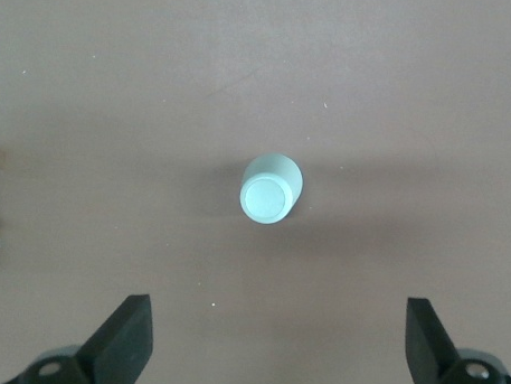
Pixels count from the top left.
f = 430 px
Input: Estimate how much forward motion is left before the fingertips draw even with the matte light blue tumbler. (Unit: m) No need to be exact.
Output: around 0.29 m
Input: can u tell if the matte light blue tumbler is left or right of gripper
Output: left
